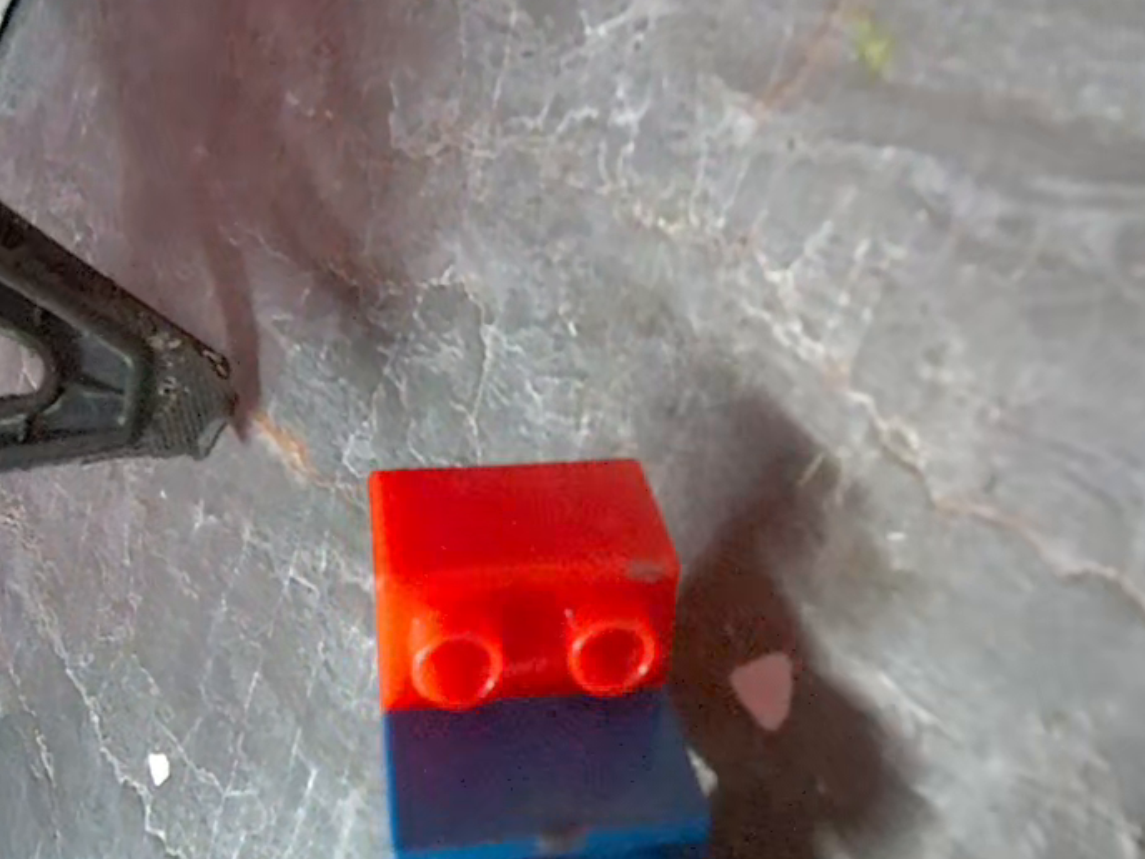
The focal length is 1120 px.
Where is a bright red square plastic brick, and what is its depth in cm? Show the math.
Pixel: (526, 560)
Endpoints: (378, 593), (677, 574)
Apparent size = √((677 - 378)² + (593 - 574)²) = 300 px
Physical size ≈ 3.0 cm
Distance = focal length · physical size / apparent size = 1120 · 3.0 / 300 = 11.2 cm
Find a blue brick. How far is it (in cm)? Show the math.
Pixel: (548, 816)
Endpoints: (391, 845), (706, 824)
Apparent size = √((706 - 391)² + (845 - 824)²) = 316 px
Physical size ≈ 3.0 cm
Distance = focal length · physical size / apparent size = 1120 · 3.0 / 316 = 10.6 cm
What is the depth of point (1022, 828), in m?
0.111
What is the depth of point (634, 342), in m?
0.153
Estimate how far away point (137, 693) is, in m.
0.251
